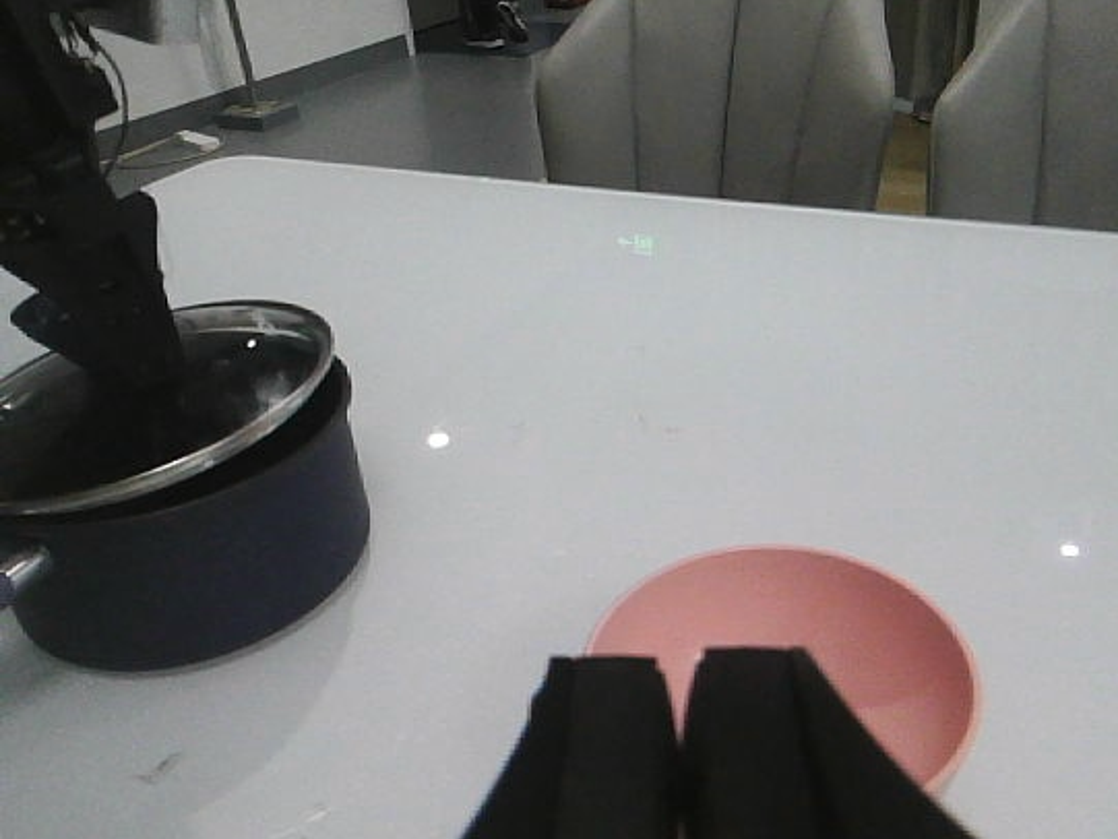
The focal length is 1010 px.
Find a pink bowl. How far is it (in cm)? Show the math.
Pixel: (889, 651)
Endpoints: (623, 598), (979, 700)
Apparent size = sqrt((979 - 623)^2 + (700 - 598)^2) = 370 px
Real size: about 13.0 cm
Depth = focal length * real size / apparent size = 1010 * 13.0 / 370 = 35.5 cm
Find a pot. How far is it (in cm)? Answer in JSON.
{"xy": [180, 517], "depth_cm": 39.7}
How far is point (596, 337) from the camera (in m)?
0.705
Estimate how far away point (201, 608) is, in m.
0.425
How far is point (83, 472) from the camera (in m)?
0.406
